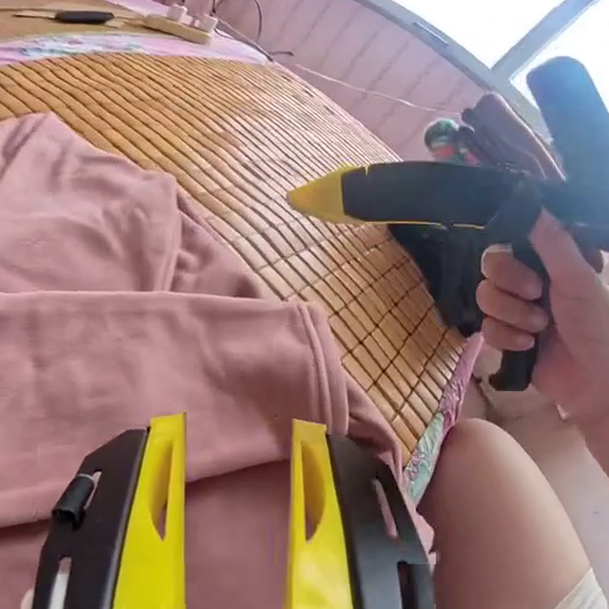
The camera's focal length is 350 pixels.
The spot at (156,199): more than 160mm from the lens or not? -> Yes.
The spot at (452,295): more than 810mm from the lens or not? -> No.
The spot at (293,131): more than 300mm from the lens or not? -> Yes.
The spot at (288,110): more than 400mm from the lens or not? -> Yes.
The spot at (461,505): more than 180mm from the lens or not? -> Yes.
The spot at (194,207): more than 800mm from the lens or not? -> No.
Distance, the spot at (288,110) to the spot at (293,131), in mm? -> Approx. 114mm.
